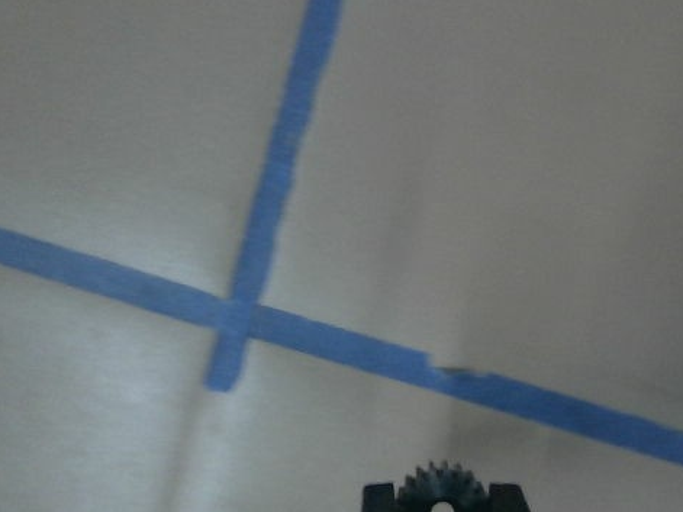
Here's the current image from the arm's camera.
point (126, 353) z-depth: 19.8 centimeters
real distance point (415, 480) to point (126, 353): 9.7 centimeters
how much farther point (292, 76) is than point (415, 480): 5.1 centimeters
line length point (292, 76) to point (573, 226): 8.9 centimeters
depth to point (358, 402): 19.2 centimeters
